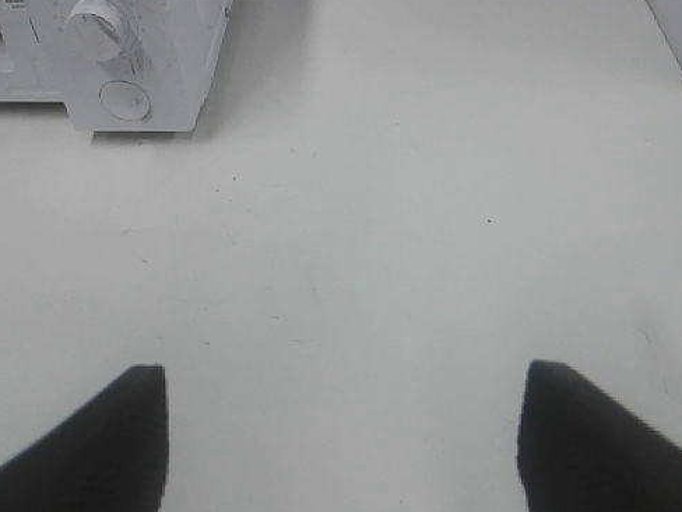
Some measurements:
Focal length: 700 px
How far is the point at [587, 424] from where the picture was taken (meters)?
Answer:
I'd say 0.095 meters.
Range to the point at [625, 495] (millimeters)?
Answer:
It's about 85 millimeters away.
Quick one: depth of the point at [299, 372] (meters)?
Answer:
About 0.411 meters.
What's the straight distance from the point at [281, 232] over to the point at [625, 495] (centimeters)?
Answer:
Roughly 40.7 centimeters in a straight line.
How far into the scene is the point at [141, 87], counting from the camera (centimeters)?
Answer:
Roughly 50.1 centimeters from the viewpoint.
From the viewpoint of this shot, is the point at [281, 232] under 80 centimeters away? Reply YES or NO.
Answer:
YES.
